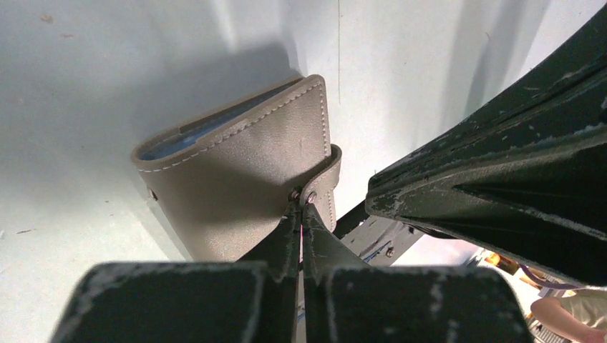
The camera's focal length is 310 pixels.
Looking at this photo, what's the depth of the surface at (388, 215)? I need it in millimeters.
I'd estimate 122 mm.
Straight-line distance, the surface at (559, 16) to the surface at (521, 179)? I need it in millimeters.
approx 306 mm
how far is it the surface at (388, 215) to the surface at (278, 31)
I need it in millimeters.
83 mm
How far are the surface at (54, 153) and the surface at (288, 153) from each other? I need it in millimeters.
Roughly 77 mm in a straight line.
